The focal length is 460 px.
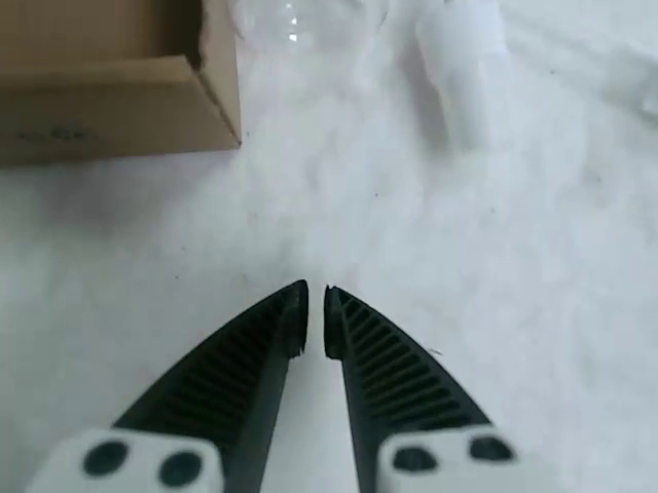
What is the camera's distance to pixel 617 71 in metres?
0.15

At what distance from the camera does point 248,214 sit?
145 mm

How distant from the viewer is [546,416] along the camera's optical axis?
0.474 ft

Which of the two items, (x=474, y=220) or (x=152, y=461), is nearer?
(x=152, y=461)

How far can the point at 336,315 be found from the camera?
0.12m

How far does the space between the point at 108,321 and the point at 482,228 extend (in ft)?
0.39

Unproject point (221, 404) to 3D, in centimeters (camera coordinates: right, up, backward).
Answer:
(-2.3, -3.0, -9.0)

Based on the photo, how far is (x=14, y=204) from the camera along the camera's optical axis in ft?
0.47

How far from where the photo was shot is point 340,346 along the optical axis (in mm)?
117

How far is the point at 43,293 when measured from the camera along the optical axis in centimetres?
14.2

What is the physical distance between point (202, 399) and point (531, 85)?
0.440ft

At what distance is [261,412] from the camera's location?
9.5cm

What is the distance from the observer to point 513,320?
5.75 inches

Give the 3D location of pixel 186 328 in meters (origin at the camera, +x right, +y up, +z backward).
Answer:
(-0.047, -0.025, -0.143)

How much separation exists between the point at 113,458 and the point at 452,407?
60mm

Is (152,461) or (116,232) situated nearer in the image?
(152,461)

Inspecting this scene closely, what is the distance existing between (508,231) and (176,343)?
4.30 inches

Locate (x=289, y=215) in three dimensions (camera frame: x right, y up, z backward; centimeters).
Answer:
(-1.6, 1.0, -14.5)

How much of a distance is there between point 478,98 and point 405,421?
0.09m

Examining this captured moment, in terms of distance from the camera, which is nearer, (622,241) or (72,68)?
(72,68)

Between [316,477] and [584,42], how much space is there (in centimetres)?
16.2
